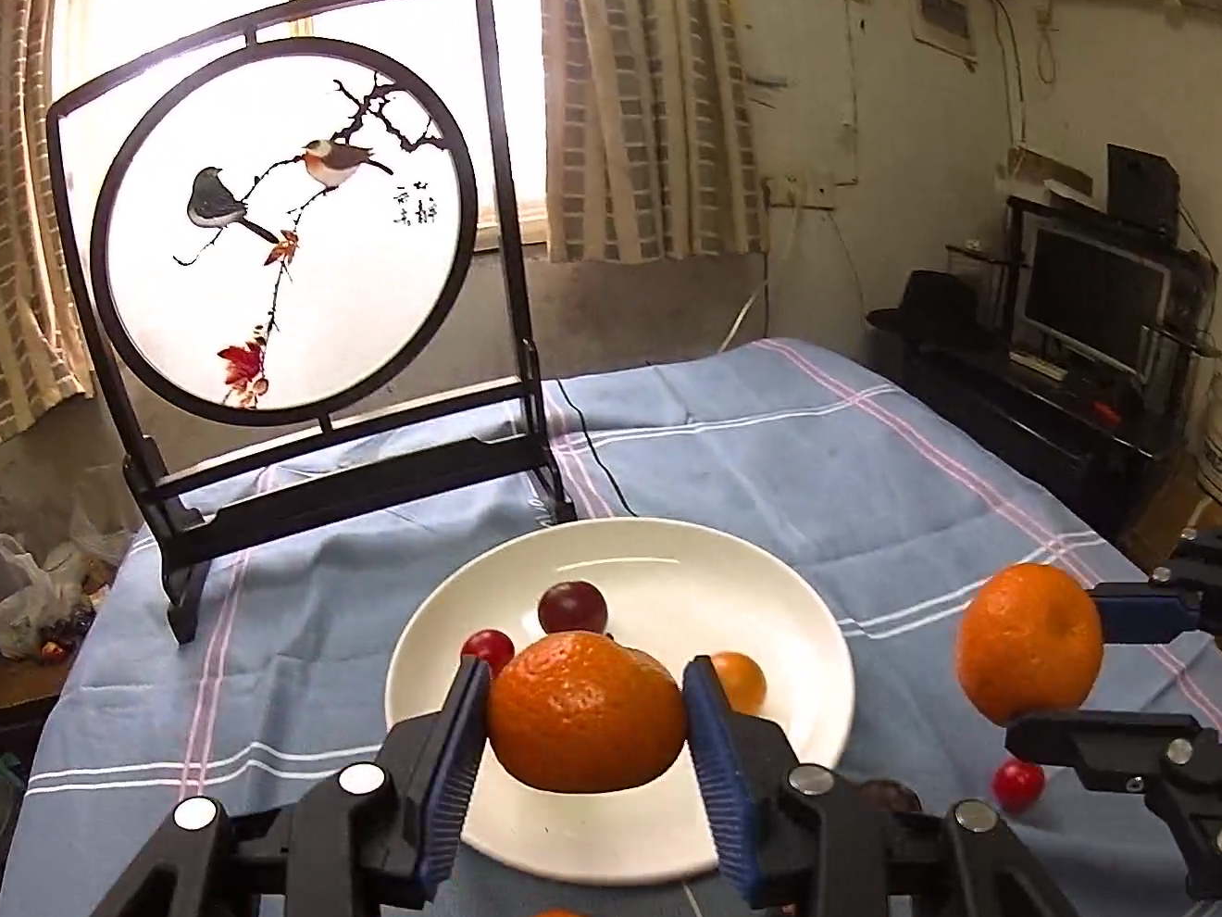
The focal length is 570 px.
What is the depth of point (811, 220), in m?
1.097
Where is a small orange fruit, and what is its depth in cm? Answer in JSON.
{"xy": [739, 678], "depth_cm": 27.8}
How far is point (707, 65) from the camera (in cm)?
75.6
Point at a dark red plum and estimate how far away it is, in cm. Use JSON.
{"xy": [572, 607], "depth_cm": 32.9}
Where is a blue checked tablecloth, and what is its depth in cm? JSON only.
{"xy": [779, 479], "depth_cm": 49.4}
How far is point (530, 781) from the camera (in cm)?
10.7
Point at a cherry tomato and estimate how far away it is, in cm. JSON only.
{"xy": [1016, 785], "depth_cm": 20.8}
